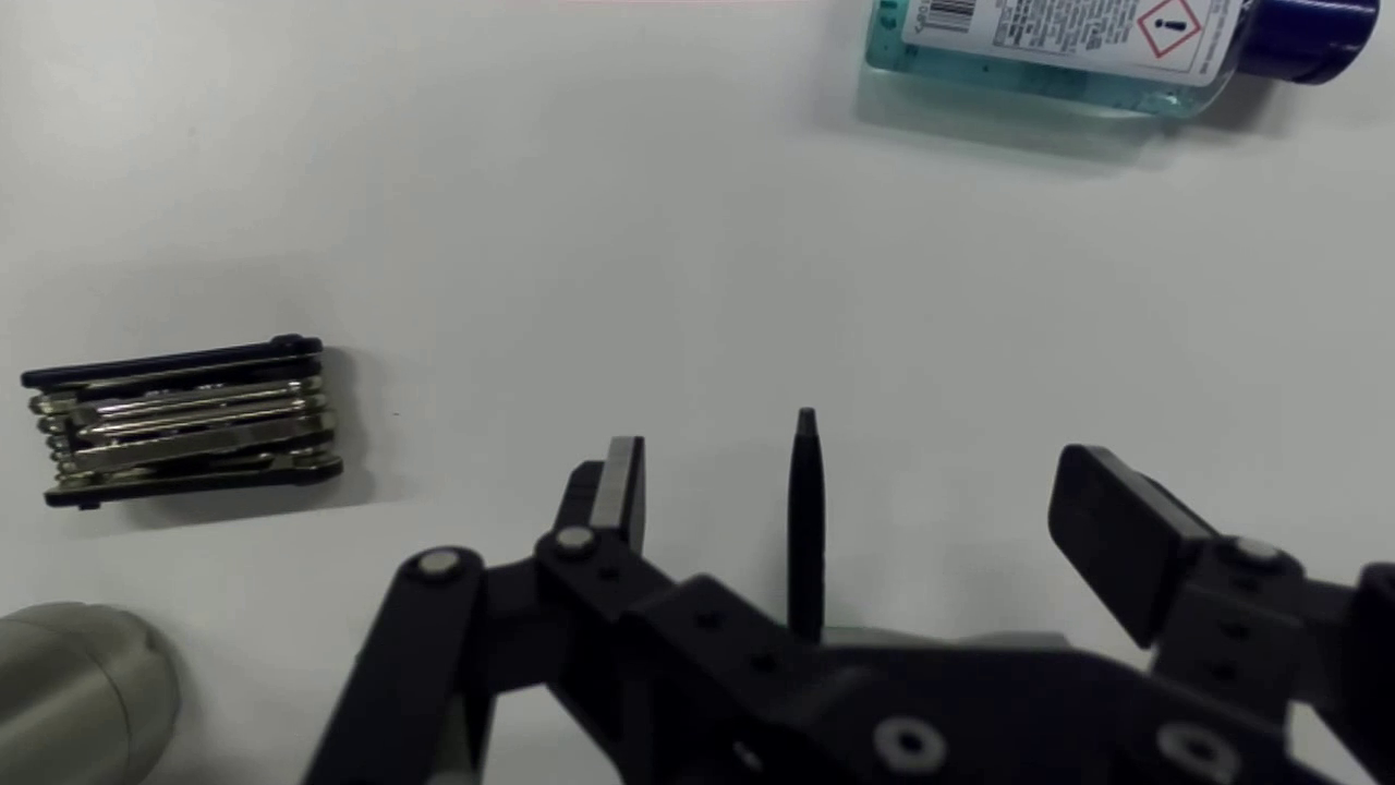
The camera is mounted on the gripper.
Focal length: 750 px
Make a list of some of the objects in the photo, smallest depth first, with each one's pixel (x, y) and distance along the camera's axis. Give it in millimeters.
- black pen: [805, 512], 176 mm
- clear blue sanitizer bottle: [1169, 58], 179 mm
- folding multi-tool: [247, 415], 219 mm
- silver metal cylinder: [88, 693], 224 mm

